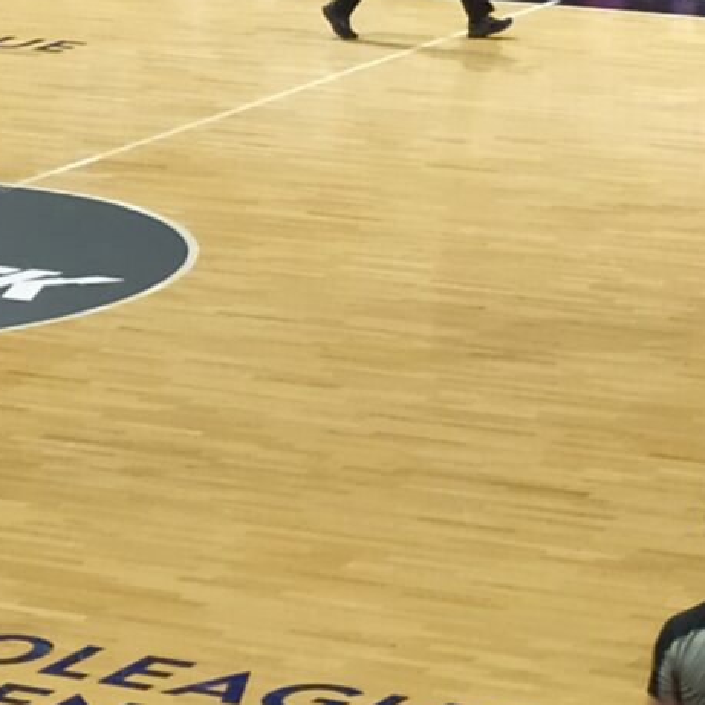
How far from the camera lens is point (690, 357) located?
38.1 ft

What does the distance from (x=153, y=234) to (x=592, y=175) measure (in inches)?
95.4

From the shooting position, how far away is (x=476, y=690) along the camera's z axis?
329 inches

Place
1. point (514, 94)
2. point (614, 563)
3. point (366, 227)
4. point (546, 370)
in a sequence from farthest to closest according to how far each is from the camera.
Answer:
point (514, 94) → point (366, 227) → point (546, 370) → point (614, 563)

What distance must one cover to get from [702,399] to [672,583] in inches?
78.7

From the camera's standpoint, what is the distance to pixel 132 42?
699 inches

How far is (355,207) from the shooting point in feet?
45.5

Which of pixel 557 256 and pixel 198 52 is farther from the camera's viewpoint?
pixel 198 52

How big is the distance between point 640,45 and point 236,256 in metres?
5.43

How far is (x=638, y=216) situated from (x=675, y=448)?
346cm

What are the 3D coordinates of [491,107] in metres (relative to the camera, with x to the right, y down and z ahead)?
(0.74, -1.30, 16.08)

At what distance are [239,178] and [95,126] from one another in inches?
53.0

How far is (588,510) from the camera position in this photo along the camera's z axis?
9865mm

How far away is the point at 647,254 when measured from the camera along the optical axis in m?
13.2

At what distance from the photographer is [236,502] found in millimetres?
9940

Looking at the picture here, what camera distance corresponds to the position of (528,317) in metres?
12.2

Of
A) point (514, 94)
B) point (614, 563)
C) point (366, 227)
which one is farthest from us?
point (514, 94)

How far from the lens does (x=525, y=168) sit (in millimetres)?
14743

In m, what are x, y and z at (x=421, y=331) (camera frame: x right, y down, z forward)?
(0.27, -0.08, 11.94)

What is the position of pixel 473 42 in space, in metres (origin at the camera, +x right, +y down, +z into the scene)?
(0.71, -1.83, 17.86)

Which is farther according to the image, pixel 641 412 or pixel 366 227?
pixel 366 227

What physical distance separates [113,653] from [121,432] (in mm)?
2184
